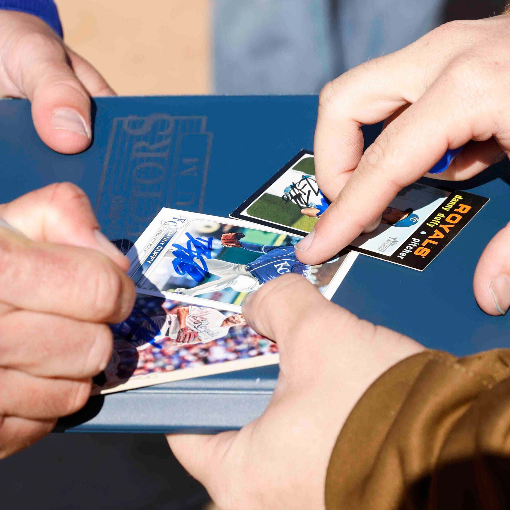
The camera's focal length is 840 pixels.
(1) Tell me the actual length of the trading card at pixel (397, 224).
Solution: It's 8.8 centimetres long.
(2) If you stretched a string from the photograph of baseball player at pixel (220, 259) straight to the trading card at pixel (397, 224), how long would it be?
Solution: Close to 7.2 centimetres.
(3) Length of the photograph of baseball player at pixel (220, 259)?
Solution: Estimated 8.6 centimetres.
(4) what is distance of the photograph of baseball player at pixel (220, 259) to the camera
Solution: 32.7 centimetres.
